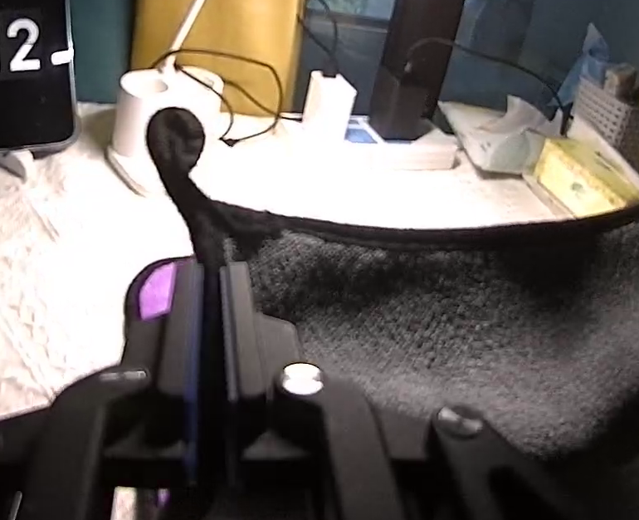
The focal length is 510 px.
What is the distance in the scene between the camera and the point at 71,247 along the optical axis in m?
0.307

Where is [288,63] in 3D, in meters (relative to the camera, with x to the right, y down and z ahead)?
(-0.026, -0.184, 0.454)

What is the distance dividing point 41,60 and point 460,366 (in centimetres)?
38.5

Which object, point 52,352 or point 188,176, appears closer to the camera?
point 188,176

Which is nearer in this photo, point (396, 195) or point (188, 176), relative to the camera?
point (188, 176)

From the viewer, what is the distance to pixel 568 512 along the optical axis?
0.060 m

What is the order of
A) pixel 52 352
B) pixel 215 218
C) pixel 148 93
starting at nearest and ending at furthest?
pixel 215 218
pixel 52 352
pixel 148 93

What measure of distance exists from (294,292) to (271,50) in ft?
1.203

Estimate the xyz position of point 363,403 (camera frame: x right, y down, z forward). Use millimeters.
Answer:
(8, 23, 80)

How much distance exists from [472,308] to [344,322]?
4.3 centimetres

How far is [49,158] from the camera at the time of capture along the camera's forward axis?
1.223 feet

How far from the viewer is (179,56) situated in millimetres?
414

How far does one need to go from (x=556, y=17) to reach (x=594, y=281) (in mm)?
2421

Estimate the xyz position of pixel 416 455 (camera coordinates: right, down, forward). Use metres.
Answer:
(0.016, 0.031, 0.076)

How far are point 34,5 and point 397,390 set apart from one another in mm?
399

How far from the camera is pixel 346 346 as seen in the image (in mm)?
130

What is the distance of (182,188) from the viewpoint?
5.29 inches

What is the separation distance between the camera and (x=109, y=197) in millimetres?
360

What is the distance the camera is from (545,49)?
85.18 inches

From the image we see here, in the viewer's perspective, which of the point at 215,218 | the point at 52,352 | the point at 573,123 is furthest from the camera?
the point at 573,123

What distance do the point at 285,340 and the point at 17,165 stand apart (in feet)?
1.139

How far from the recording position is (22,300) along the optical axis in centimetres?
26.3

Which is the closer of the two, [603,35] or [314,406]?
[314,406]
